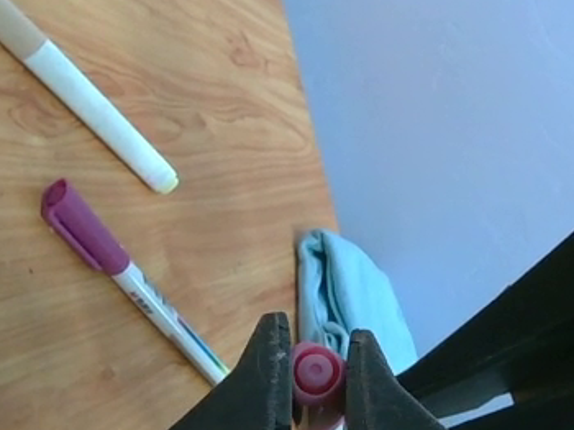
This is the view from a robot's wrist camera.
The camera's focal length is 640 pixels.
| pixel column 110, row 278 depth (from camera) | 25.7 centimeters |
| measured depth of the pink cap at column 317, row 373 | 11.3 centimeters |
| dist pixel column 532, row 381 to the pink cap at column 317, row 373 | 10.4 centimeters |
| pixel column 200, row 146 depth value | 37.2 centimeters |
